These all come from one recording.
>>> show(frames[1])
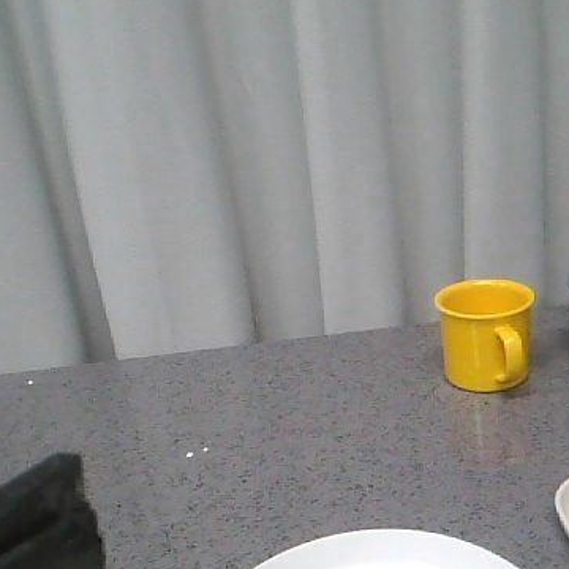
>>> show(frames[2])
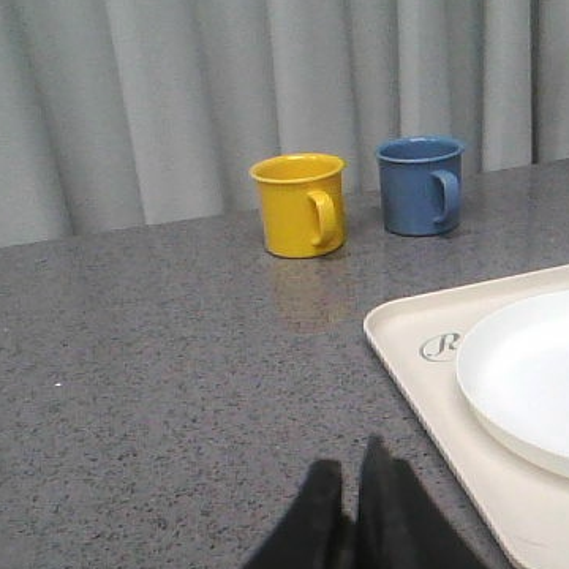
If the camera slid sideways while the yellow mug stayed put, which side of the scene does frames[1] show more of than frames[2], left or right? left
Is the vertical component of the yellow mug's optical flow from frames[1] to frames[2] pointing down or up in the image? up
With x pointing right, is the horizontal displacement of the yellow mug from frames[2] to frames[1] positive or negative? positive
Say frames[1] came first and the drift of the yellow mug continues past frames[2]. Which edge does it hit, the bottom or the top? the top
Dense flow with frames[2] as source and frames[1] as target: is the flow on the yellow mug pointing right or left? right
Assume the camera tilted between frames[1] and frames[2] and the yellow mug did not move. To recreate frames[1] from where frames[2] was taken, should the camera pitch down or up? up
